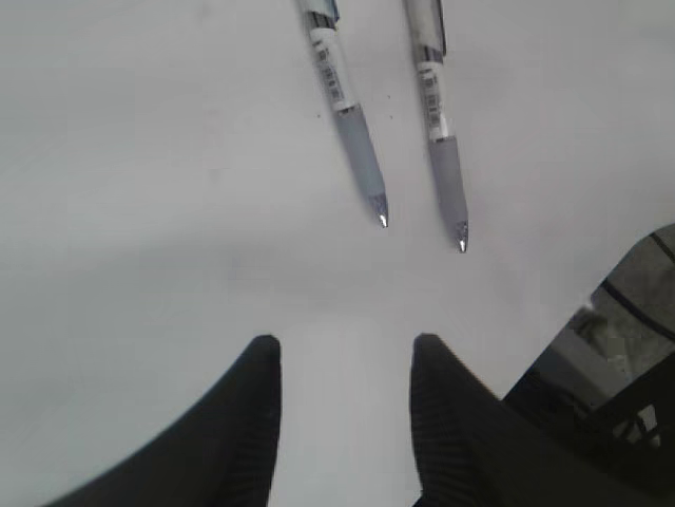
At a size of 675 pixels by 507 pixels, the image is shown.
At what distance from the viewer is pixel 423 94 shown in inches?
9.10

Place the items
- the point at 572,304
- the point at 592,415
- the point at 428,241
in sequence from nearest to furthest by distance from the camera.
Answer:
the point at 428,241 < the point at 572,304 < the point at 592,415

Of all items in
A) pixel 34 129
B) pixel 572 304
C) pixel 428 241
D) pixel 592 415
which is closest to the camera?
pixel 34 129

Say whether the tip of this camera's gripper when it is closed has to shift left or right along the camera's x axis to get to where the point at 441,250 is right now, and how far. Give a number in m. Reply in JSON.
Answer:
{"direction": "right", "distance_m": 0.047}

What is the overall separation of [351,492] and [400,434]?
0.122ft

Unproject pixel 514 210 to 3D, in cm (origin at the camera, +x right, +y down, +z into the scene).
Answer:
(8.6, -1.3, 25.5)

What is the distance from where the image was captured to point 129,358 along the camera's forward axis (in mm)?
220

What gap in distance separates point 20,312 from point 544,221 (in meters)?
0.238

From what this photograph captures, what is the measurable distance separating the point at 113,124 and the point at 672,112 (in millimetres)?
268

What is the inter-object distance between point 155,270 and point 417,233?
118 millimetres

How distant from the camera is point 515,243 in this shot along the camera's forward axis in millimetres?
259

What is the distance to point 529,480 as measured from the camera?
6.6 centimetres

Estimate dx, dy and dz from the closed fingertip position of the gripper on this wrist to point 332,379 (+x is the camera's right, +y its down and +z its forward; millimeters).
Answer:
(-5, 36, 126)

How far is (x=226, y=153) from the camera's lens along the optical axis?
21.7 centimetres

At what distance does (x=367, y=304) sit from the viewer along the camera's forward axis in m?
0.244

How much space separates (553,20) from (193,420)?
24.1cm

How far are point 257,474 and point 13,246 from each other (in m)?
0.160

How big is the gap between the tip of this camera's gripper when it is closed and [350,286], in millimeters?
120

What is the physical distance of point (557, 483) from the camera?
2.58 inches

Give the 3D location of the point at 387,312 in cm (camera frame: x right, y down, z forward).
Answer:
(2.4, 3.6, 24.7)

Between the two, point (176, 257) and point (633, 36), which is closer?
point (176, 257)

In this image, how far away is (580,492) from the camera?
63mm

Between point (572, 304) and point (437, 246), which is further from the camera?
point (572, 304)

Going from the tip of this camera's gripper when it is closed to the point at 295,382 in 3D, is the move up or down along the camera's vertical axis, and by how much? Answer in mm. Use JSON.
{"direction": "down", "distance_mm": 36}

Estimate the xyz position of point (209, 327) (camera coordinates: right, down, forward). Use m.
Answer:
(-0.056, 0.040, 0.227)

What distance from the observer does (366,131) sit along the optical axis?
0.737ft

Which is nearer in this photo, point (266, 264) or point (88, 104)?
point (88, 104)
